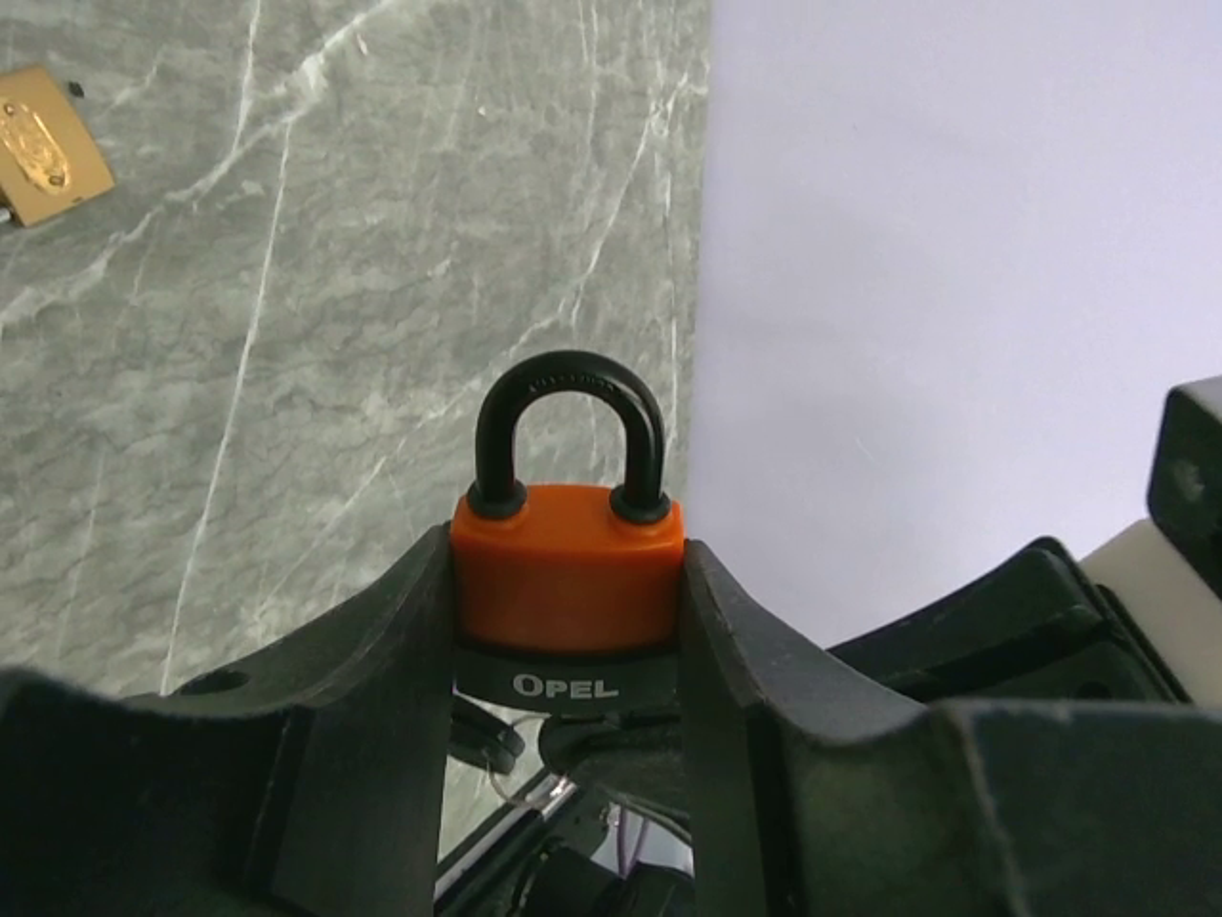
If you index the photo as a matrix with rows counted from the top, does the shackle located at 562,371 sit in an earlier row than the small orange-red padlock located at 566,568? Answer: yes
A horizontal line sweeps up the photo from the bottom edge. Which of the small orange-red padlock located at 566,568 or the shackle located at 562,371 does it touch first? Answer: the small orange-red padlock
